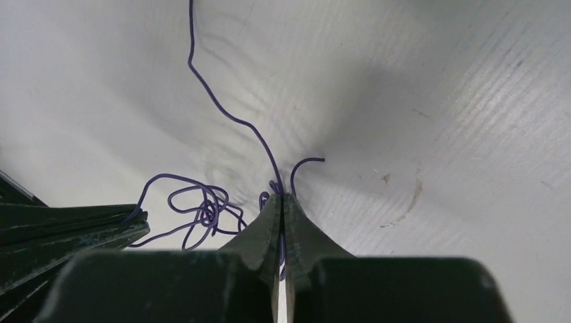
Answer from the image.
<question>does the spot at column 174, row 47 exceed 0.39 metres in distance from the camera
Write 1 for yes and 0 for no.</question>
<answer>0</answer>
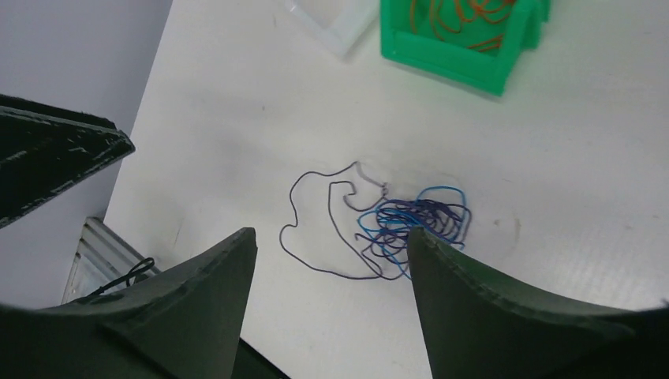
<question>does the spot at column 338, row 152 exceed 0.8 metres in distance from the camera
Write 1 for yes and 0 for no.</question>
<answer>0</answer>
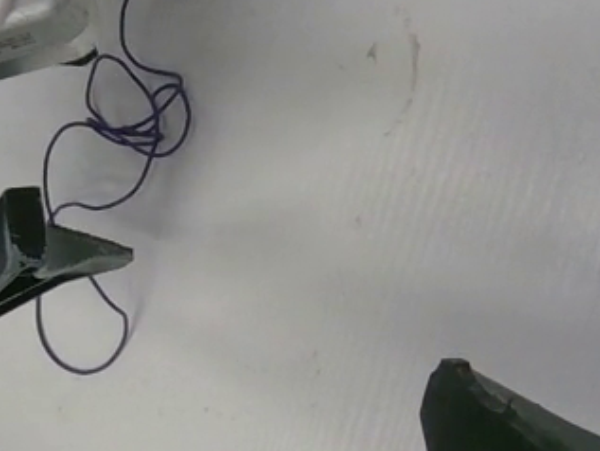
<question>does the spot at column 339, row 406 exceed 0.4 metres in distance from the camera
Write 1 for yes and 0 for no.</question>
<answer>0</answer>
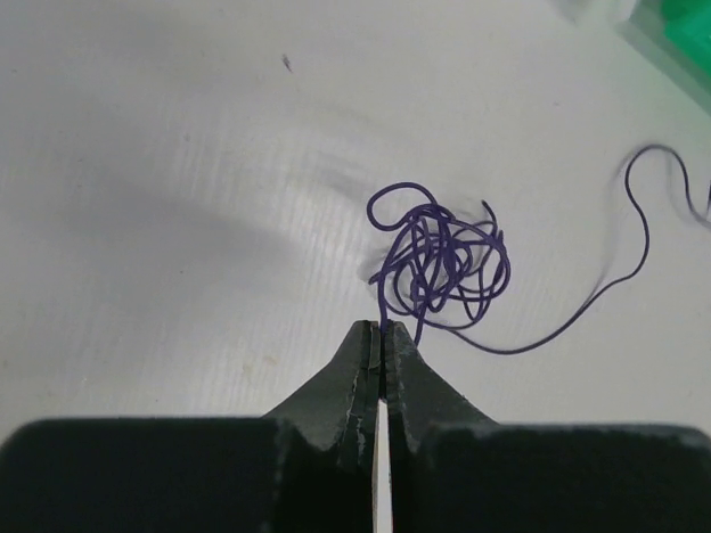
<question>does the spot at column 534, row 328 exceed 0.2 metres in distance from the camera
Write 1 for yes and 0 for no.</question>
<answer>1</answer>
